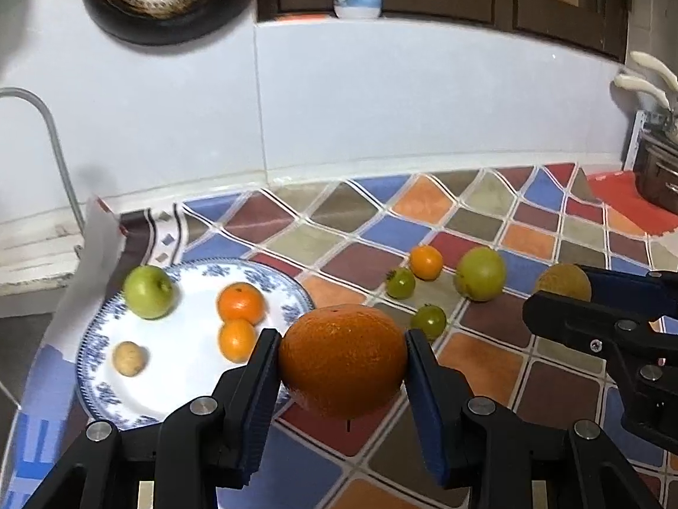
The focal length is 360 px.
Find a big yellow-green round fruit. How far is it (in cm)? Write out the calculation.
Position in the image: (482, 271)
Edges: (472, 300), (489, 248)
Size in pixels = √((489 − 472)² + (300 − 248)²) = 55 px
Physical size ≈ 5.0 cm
Distance from the camera = focal length × physical size / size in pixels = 360 × 5.0 / 55 = 32.7 cm
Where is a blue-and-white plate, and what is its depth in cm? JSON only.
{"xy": [186, 365], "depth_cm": 26.3}
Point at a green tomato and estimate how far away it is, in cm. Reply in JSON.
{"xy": [429, 319], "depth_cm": 28.4}
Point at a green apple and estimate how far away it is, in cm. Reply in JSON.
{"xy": [146, 287], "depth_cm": 28.8}
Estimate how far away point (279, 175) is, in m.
0.461
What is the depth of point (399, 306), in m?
0.328
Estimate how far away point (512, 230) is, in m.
0.439
